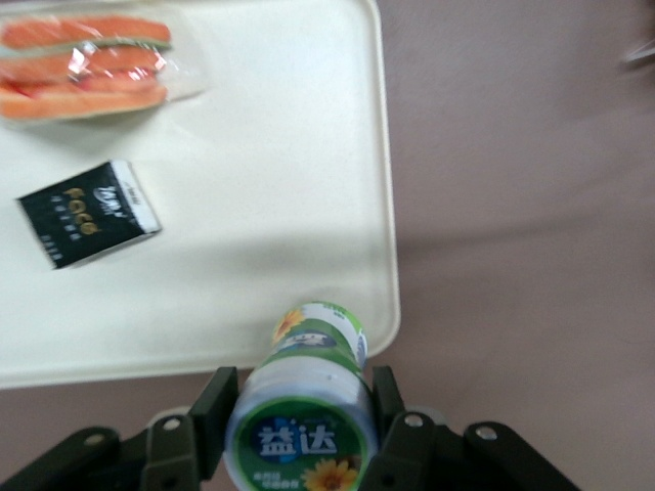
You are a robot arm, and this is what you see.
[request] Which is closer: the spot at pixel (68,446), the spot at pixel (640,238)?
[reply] spot at pixel (68,446)
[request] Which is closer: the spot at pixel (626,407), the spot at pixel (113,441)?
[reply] spot at pixel (113,441)
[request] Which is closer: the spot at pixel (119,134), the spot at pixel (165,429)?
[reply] spot at pixel (165,429)
